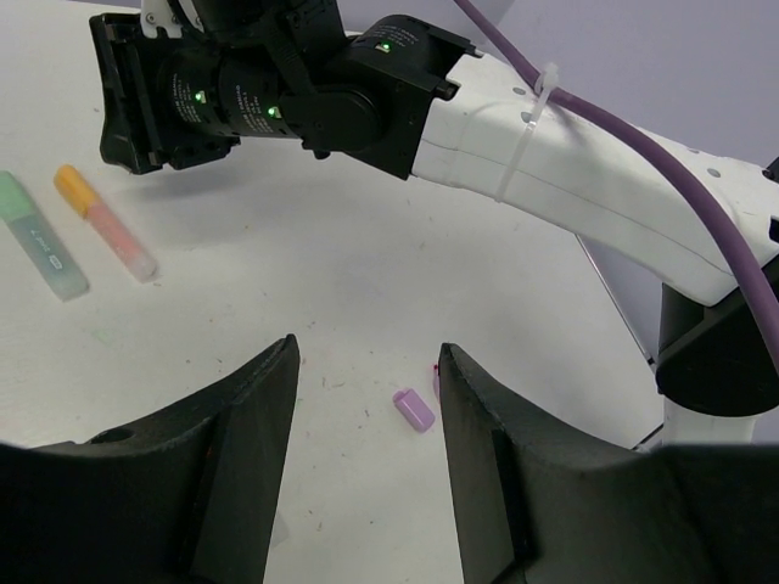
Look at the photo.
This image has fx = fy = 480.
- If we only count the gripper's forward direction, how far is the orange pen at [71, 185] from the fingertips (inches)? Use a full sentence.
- In the pointing direction, the distance still to close between the jaws and the orange pen at [71, 185] is 9.8 inches.
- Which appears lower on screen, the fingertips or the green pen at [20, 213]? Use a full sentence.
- In the image, the fingertips appear lower than the green pen at [20, 213].
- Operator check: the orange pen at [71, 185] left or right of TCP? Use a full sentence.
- For alignment with the orange pen at [71, 185], the direction of travel is left.
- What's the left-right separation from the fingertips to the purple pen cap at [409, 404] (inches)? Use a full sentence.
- The left/right gap between the gripper fingers and the purple pen cap at [409, 404] measures 1.0 inches right.
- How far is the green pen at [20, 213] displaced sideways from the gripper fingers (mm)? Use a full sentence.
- Measured left/right from the fingertips, the green pen at [20, 213] sits 293 millimeters left.
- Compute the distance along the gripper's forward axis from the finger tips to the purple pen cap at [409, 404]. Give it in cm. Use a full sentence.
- Projected onto the approach axis, the distance from the fingertips to the purple pen cap at [409, 404] comes to 13.8 centimeters.
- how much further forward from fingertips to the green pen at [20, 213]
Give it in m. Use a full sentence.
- Measured along the approach axis, the fingertips are short of the green pen at [20, 213] by 0.207 meters.
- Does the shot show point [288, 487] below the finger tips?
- Yes.
